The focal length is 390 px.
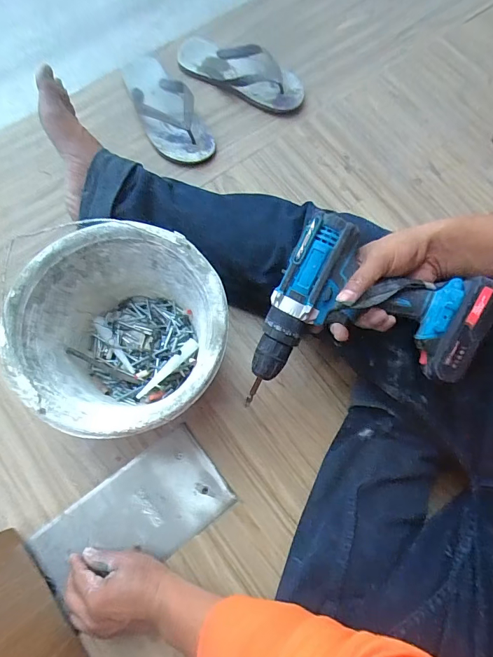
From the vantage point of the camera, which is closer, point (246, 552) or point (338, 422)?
point (246, 552)

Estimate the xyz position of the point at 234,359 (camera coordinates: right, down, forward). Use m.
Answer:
(-0.018, 0.047, 0.590)

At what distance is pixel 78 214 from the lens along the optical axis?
1.976 ft

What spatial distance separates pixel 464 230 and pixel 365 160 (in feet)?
1.153

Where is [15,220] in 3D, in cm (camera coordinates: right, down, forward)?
(-38.4, -18.0, 65.6)

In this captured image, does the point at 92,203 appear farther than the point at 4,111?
No

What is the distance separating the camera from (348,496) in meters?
0.469

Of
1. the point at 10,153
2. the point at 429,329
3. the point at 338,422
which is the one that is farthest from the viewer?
the point at 10,153

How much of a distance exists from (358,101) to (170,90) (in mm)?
340

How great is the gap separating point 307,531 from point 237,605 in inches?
5.26

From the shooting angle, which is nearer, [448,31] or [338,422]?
[338,422]

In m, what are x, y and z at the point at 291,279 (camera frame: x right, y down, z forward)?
(0.048, -0.053, 0.423)

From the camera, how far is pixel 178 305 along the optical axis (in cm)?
57.5

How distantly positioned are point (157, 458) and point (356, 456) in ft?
0.875

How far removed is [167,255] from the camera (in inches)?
19.59

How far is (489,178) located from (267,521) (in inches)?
26.78

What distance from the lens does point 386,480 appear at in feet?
1.542

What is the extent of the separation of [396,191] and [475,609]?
0.593 m

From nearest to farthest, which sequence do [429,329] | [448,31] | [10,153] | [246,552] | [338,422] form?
1. [429,329]
2. [246,552]
3. [338,422]
4. [10,153]
5. [448,31]

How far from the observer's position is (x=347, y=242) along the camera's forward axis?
40.9cm

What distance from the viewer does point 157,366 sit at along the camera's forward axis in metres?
0.542

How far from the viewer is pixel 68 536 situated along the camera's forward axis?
1.670ft

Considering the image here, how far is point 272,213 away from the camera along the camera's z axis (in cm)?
52.6
